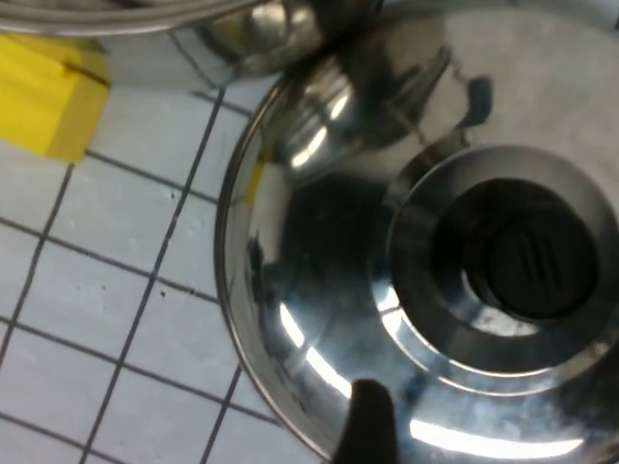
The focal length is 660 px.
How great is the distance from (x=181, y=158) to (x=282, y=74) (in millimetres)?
55

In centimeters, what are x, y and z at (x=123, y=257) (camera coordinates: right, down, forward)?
(-7.9, 1.1, 28.2)

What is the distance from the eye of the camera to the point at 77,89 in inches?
9.94

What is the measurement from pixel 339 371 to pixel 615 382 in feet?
0.335

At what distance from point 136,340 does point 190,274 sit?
0.118 ft

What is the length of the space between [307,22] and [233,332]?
127mm

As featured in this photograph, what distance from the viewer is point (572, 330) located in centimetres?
24.7

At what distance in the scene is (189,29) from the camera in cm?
15.9

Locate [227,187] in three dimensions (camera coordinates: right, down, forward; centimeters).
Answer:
(-3.4, -1.8, 27.6)

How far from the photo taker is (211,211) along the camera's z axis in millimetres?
283

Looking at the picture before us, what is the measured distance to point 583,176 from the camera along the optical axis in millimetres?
248

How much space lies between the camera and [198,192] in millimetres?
284

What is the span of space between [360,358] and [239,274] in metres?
0.059

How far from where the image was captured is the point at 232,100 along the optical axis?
0.284m

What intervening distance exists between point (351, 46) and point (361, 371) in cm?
12.6

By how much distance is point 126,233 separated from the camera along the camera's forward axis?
28.3 centimetres

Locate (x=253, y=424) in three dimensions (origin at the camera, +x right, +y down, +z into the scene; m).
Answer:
(-0.024, 0.082, 0.281)

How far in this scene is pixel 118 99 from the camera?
0.283m
